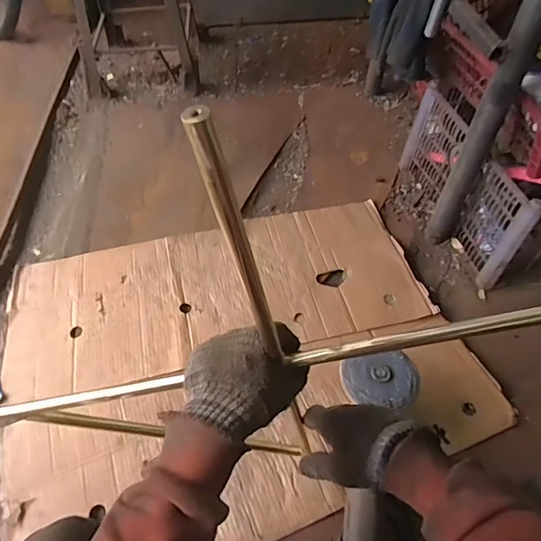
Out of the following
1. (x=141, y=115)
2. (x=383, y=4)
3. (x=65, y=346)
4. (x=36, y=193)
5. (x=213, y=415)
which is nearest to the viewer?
(x=213, y=415)

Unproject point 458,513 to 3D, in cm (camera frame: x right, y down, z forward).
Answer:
(16.5, 21.4, 42.5)

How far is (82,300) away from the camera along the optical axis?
2.998ft

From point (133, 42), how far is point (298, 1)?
0.598 metres

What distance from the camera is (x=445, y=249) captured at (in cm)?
101.5

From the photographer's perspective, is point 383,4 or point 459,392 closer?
point 459,392

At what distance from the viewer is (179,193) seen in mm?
1086

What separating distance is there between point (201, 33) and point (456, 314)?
116.3 cm

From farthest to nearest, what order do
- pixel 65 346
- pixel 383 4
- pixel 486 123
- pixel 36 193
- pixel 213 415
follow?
pixel 36 193, pixel 383 4, pixel 65 346, pixel 486 123, pixel 213 415

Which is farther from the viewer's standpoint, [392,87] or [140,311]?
[392,87]

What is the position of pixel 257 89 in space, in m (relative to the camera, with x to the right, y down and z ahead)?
(-0.040, -0.549, 1.326)

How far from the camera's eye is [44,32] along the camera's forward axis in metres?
1.494

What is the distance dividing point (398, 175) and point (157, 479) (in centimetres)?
93.6

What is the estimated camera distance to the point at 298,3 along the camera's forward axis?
154.6 cm

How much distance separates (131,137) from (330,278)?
0.680 meters

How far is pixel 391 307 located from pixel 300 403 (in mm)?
263

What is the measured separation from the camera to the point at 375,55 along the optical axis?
1036 mm

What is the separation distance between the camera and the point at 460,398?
805mm

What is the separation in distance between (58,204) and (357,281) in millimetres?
756

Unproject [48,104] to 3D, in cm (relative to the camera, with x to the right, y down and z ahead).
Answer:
(-66.2, -49.8, 129.1)

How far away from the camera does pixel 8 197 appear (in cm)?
113.1

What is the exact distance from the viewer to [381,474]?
470mm
